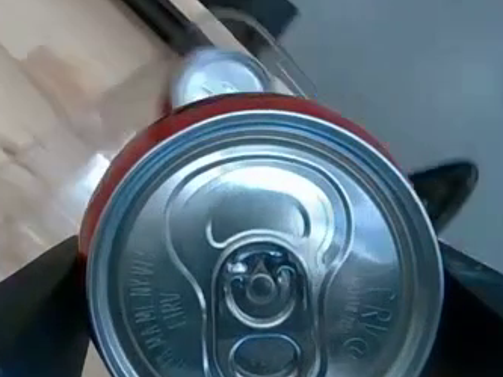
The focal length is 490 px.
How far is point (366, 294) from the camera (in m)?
0.071
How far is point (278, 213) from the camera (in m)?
0.071
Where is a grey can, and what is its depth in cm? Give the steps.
Location: (257, 237)
Endpoints: (88, 268), (440, 268)
Size in the image = 440 - 88 = 352 px
True size ≈ 5.1 cm
Depth = focal length · true size / size in the image = 490 · 5.1 / 352 = 7.1 cm
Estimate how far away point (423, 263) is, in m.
0.071
